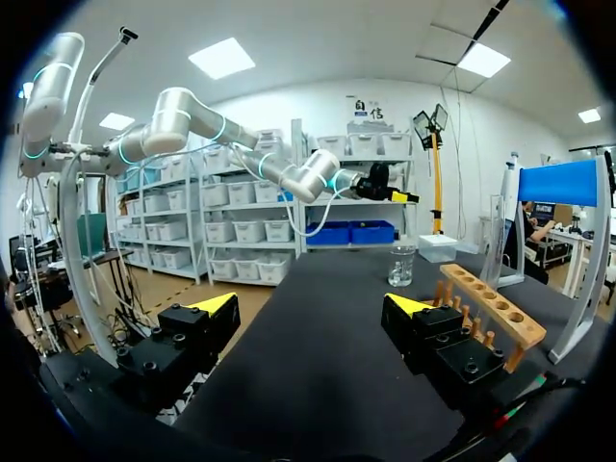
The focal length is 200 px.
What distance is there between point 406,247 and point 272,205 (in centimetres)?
170.2

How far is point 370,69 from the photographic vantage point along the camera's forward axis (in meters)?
1.960

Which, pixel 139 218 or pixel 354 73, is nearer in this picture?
pixel 354 73

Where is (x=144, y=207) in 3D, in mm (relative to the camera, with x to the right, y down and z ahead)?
(-2632, -271, 2390)

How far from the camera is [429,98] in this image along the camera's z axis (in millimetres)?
2054

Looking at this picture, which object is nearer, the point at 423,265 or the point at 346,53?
the point at 423,265

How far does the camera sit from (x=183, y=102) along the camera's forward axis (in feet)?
1.294

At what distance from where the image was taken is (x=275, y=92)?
2.374 m

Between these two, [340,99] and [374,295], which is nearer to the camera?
[374,295]

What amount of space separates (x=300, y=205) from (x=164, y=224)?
199.5cm

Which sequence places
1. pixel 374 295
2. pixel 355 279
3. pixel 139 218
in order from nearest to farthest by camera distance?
1. pixel 374 295
2. pixel 355 279
3. pixel 139 218

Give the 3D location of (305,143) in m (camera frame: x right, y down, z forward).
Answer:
(-0.076, -0.951, 2.264)

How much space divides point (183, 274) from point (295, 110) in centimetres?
266.8

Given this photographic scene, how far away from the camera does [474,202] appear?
209.4cm

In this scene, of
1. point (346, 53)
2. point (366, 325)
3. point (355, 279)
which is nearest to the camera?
point (366, 325)

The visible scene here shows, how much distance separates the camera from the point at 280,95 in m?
2.368

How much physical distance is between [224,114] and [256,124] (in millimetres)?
622

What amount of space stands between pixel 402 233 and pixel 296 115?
201.9cm

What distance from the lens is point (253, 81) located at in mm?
2169

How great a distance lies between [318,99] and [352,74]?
0.604 m

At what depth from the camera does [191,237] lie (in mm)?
2198

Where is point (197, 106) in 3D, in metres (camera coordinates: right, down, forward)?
(-0.332, -0.344, 0.448)

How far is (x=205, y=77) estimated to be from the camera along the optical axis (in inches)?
72.17
